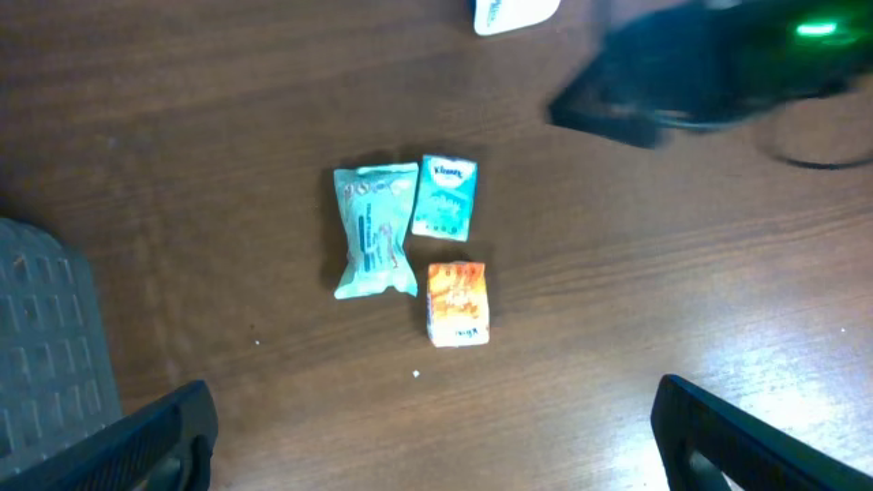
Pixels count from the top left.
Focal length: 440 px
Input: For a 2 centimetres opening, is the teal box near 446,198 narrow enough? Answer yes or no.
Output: no
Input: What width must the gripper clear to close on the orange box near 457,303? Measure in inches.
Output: Looks like 2.2 inches.
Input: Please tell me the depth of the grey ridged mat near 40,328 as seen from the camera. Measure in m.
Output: 0.314 metres.
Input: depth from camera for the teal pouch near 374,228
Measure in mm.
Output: I'd estimate 389 millimetres.
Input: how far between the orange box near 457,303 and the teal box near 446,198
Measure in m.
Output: My estimate is 0.097 metres.
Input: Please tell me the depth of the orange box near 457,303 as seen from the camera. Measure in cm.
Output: Around 40.3 centimetres.
